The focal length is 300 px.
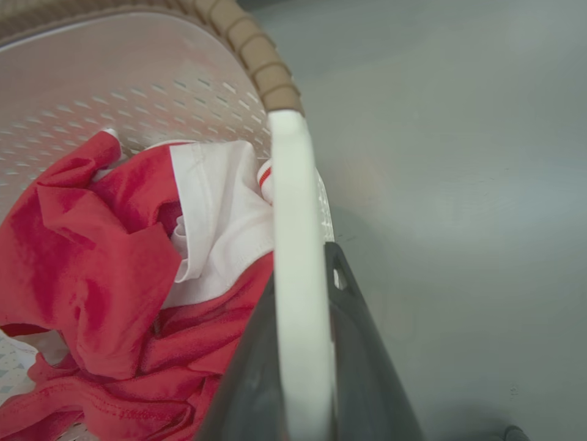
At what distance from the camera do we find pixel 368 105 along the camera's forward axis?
267 millimetres

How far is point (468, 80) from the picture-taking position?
240 mm

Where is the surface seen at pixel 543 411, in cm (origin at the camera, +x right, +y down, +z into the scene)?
(19.3, 14.7, 19.9)

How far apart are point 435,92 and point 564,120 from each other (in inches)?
3.91

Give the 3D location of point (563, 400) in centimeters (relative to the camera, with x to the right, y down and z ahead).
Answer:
(20.7, 13.8, 19.6)

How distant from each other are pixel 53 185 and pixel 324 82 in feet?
0.720

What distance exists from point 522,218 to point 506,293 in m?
0.060

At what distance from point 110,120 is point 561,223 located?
0.319 m

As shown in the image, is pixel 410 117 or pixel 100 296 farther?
pixel 410 117

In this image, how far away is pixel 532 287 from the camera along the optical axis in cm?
20.9

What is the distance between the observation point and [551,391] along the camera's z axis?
0.198 meters

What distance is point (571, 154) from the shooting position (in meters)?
0.206

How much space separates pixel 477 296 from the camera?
0.734 feet

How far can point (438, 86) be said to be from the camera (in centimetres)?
24.9

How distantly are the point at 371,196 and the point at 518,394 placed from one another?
0.198 meters

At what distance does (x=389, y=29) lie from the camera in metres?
0.266

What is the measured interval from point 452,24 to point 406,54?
0.141 ft

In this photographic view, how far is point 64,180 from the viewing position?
0.184 m

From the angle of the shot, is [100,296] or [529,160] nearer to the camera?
[100,296]

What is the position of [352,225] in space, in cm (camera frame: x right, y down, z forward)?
(5.2, 0.4, 26.5)
